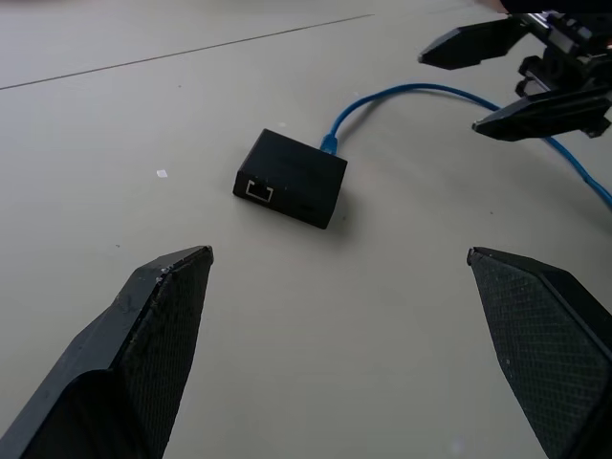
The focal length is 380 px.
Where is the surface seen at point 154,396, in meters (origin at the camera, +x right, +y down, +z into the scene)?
(-0.027, 0.029, 0.066)

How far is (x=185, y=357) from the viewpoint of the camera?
8.0cm

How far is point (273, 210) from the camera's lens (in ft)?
0.670

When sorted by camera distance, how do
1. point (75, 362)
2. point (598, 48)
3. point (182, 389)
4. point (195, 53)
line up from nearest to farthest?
point (75, 362) → point (182, 389) → point (598, 48) → point (195, 53)

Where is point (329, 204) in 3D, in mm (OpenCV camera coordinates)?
(13, -15, 206)

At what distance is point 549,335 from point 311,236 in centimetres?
13.8

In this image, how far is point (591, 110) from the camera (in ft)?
0.695

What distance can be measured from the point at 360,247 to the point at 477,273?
10.7 cm

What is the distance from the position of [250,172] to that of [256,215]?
0.91 inches

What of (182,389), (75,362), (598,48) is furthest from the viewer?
(598,48)

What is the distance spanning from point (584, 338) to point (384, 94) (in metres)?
0.287

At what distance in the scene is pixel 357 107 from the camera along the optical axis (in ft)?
0.940

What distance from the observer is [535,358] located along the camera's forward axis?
7.2cm

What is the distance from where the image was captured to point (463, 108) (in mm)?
336

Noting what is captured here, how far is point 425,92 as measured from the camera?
1.105ft

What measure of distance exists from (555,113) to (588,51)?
0.114 feet

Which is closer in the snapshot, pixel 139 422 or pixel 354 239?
pixel 139 422

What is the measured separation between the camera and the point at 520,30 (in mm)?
232

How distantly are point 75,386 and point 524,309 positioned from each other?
0.081 meters

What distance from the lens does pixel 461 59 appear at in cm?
24.6

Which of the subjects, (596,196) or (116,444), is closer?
(116,444)

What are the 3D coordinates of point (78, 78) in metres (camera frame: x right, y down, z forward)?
(-0.138, -0.093, 0.227)

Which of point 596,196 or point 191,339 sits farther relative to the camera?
point 596,196
